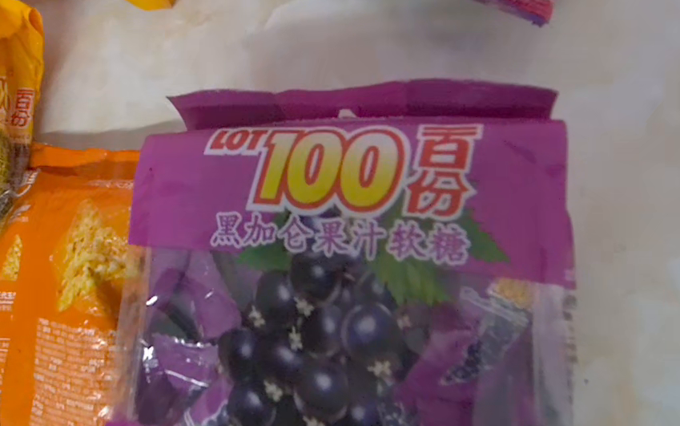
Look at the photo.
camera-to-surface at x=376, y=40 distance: 0.24 m.
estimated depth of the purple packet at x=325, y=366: 0.14 m.
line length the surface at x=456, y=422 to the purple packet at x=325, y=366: 0.03 m.
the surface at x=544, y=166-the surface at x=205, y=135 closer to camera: The surface at x=544, y=166.
